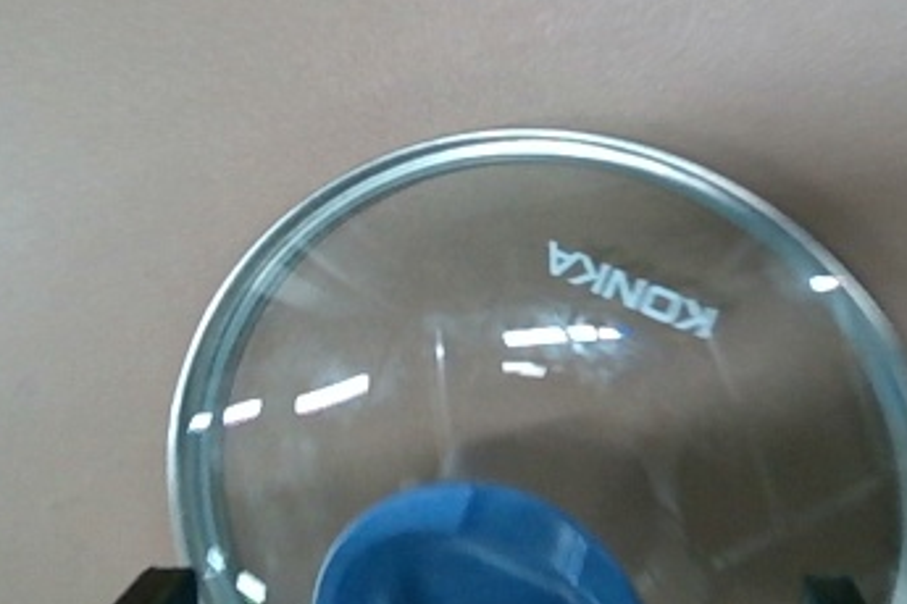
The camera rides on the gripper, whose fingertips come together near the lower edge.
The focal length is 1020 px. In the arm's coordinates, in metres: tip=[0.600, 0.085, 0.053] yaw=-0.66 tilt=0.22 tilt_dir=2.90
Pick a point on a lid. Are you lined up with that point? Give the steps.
Lid: pixel (511, 347)
Where the gripper would land: (517, 566)
Offset right in the image ≈ -0.014 m
Offset up in the image ≈ 0.021 m
Image right, in the arm's axes = (cos(yaw), sin(yaw)) = (cos(-0.66), sin(-0.66)) = (0.790, -0.613)
Image up, in the arm's axes = (-sin(yaw), cos(yaw)) = (0.613, 0.790)
Move = offset right * image right + offset up * image up = -0.014 * (0.790, -0.613) + 0.021 * (0.613, 0.790) = (0.002, 0.025) m
New position = tip + move = (0.600, 0.085) + (0.002, 0.025) = (0.602, 0.110) m
Length of the move = sqrt(0.002^2 + 0.025^2) = 0.025 m
Lined up (within 0.02 m)? 0.025 >= 0.02, so no
